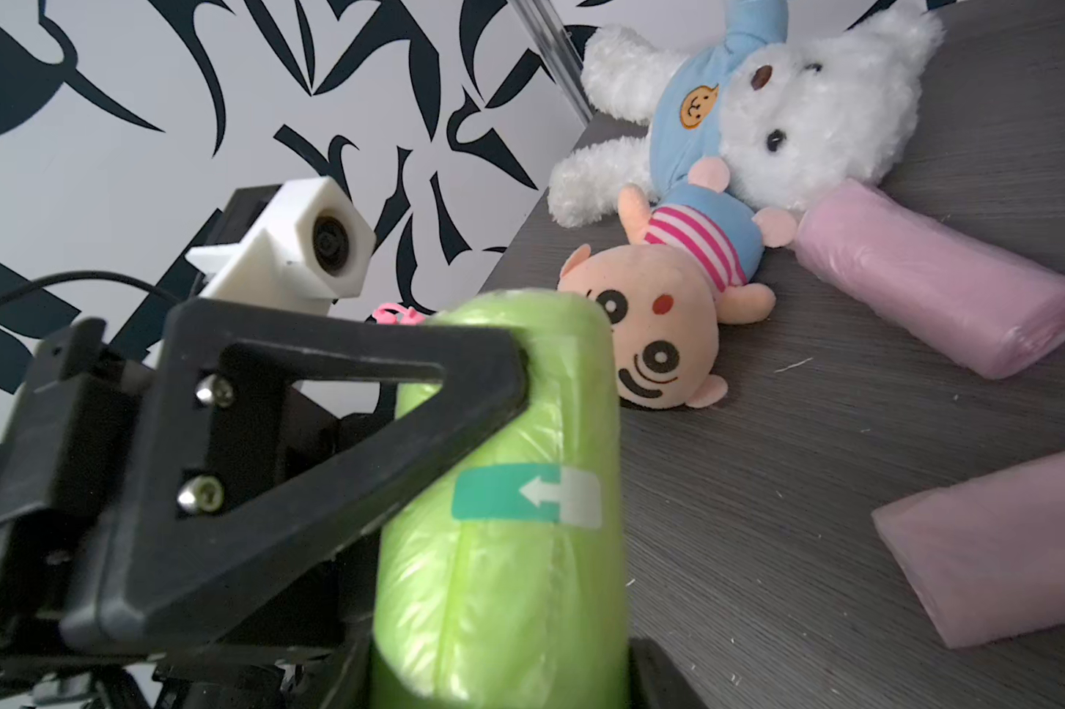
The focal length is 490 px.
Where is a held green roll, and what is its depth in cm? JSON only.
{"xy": [500, 547], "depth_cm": 8.7}
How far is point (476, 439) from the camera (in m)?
0.097
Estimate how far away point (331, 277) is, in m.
0.177
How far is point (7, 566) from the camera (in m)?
0.089
